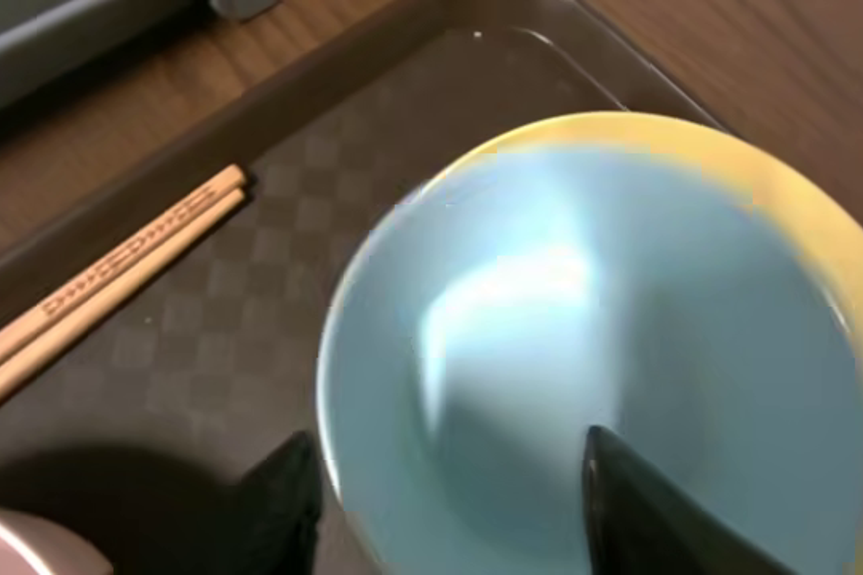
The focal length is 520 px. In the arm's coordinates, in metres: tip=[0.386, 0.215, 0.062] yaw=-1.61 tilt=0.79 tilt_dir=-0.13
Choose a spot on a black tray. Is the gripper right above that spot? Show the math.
Black tray: at (178, 390)
Spot straight below the gripper: (421, 476)
Gap right in the image ≈ -0.076 m
Gap up in the image ≈ 0.024 m
Image right, in the arm's axes = (cos(yaw), sin(yaw)) = (cos(-1.61), sin(-1.61)) = (-0.039, -0.999)
Image up, in the arm's axes = (-sin(yaw), cos(yaw)) = (0.999, -0.039)
Move = gap right × image right + gap up × image up = -0.076 × (-0.039, -0.999) + 0.024 × (0.999, -0.039) = (0.027, 0.075) m
Goal = tip + move = (0.386, 0.215) + (0.027, 0.075) = (0.413, 0.290) m
Length of the move = √(0.027² + 0.075²) = 0.080 m
Lined up (within 0.02 m)? 0.080 ≥ 0.02, so no
